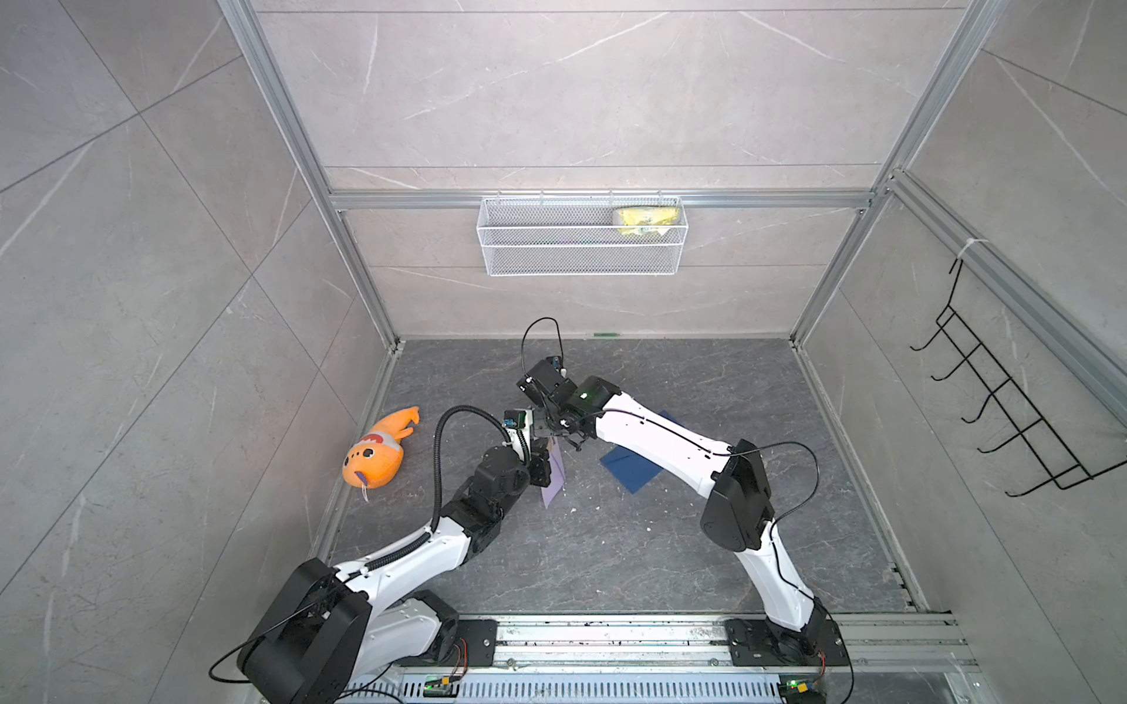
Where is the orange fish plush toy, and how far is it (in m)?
(373, 461), 0.883 m
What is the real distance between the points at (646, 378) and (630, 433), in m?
0.578
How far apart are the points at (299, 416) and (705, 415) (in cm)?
90.6
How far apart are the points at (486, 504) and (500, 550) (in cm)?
26.3
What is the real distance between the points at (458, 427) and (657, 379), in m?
0.526
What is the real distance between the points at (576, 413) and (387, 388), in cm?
72.6
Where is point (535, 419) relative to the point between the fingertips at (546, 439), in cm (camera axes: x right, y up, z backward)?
-1.7, 4.9, 7.4
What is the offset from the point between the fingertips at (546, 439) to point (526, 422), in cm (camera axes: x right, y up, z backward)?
-2.9, 4.6, 10.8
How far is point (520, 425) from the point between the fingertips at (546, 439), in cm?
13.5
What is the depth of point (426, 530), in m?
0.554
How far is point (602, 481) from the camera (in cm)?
95.0
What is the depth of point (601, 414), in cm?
59.7
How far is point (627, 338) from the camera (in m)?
1.238
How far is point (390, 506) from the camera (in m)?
0.919
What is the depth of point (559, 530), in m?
0.883
